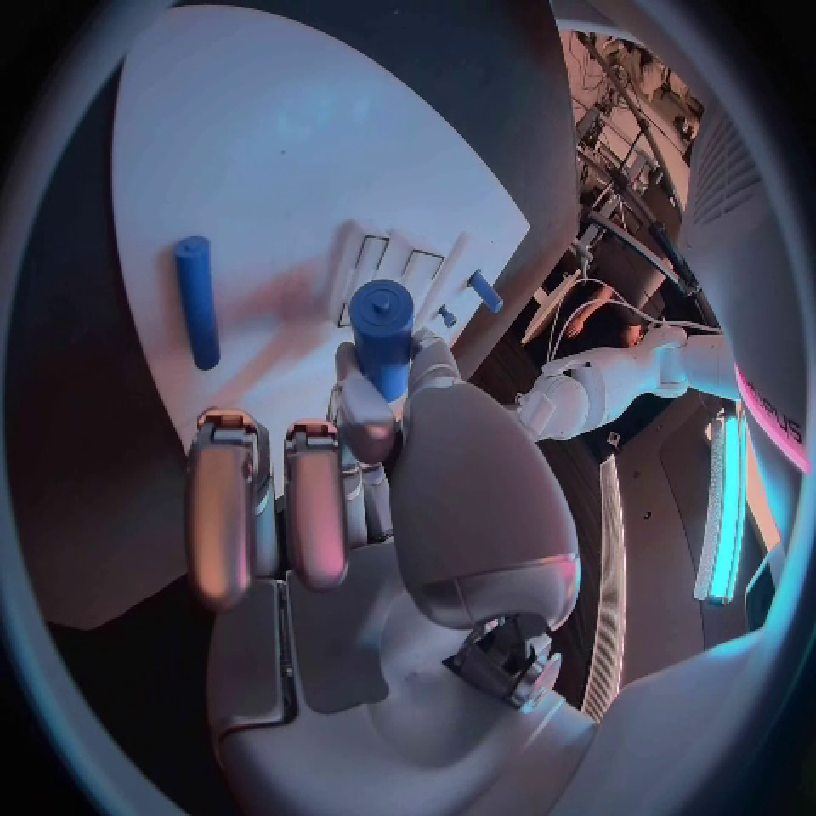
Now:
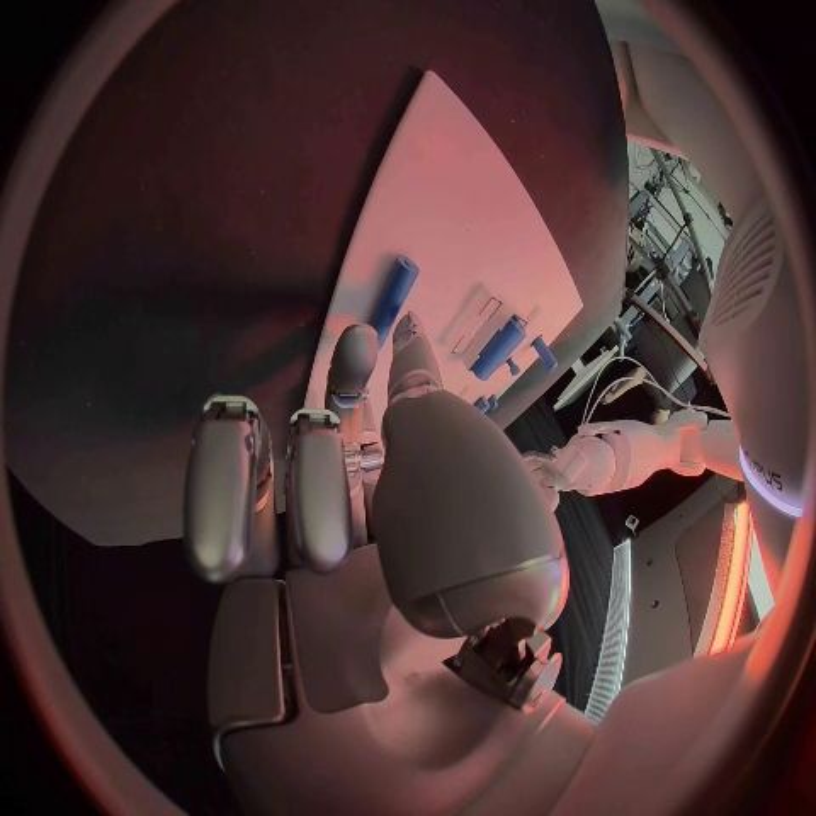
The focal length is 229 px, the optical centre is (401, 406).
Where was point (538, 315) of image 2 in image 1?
[465, 245]
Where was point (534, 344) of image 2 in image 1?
[472, 283]
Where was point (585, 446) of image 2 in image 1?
[552, 388]
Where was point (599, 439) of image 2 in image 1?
[567, 377]
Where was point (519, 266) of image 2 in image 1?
[412, 183]
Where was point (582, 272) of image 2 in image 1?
[521, 184]
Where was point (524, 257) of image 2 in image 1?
[417, 169]
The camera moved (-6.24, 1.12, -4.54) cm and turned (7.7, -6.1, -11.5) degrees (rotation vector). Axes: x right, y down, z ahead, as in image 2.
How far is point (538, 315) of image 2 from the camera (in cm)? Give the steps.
Match in image 1: (465, 245)
Lens distortion: too large to triangulate
Depth by eye: about 24.1 cm
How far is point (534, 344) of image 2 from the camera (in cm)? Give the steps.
Match in image 1: (472, 283)
Lens distortion: too large to triangulate
Depth by eye: about 28.2 cm
